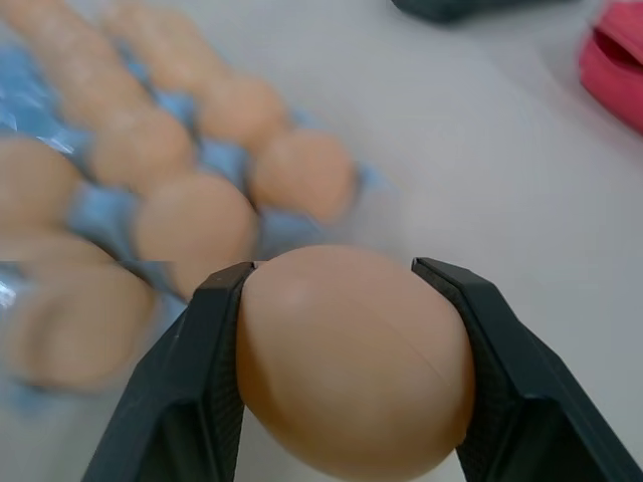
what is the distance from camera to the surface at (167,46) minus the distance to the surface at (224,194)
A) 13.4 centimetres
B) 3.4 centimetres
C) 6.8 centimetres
C
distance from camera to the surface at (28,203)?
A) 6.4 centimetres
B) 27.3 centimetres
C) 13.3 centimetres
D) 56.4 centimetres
C
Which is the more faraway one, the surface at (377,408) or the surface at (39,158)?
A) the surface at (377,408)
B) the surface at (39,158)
B
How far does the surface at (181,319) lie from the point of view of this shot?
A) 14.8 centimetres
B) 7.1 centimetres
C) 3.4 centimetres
B
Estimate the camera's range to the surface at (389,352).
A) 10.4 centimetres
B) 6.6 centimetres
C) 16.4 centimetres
B
